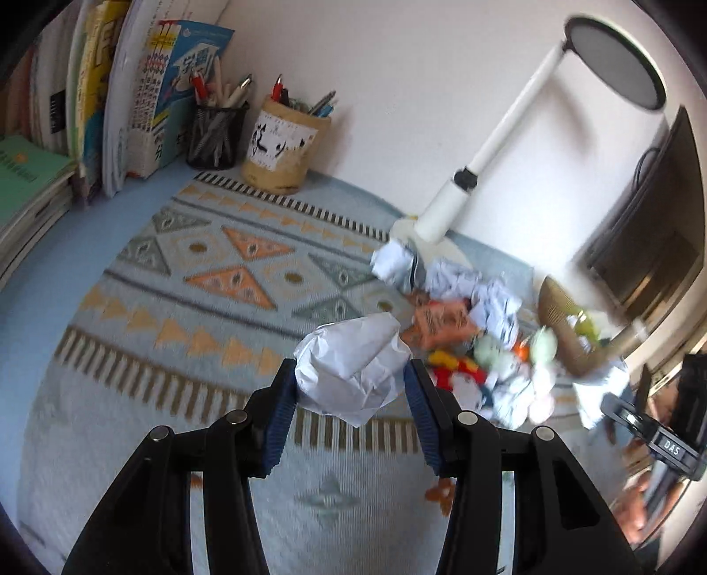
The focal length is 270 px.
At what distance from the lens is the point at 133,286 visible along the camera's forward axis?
0.555ft

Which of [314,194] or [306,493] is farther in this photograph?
[314,194]

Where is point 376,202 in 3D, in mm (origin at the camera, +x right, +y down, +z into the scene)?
(43, -158, 441)

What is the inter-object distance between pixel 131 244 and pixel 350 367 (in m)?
0.233

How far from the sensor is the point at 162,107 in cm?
20.1

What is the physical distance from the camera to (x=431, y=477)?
175 millimetres

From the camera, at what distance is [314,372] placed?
10.6cm

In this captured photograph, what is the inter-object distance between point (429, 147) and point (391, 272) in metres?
0.239

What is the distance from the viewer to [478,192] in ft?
1.402

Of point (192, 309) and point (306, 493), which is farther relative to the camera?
point (192, 309)

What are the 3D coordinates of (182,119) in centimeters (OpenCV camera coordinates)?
(-23.0, -24.1, 26.1)

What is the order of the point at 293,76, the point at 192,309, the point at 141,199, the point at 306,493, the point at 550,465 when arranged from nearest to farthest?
the point at 550,465 → the point at 306,493 → the point at 192,309 → the point at 141,199 → the point at 293,76

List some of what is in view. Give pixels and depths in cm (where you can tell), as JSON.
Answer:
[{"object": "tan pen holder", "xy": [285, 147], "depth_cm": 29.3}, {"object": "patterned mat", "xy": [185, 283], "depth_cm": 19.7}, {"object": "black mesh pen cup", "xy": [217, 137]}, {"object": "crumpled white paper ball", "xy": [351, 369], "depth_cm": 11.2}, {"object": "white desk lamp", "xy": [499, 146], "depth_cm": 30.0}, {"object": "tipped woven basket", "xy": [567, 330], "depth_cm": 34.8}]

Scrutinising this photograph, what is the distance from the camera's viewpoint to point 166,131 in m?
0.241

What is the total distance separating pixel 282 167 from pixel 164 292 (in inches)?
8.54

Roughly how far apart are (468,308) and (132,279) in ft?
1.116

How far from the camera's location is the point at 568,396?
1.141 ft

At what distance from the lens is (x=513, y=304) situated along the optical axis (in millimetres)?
256
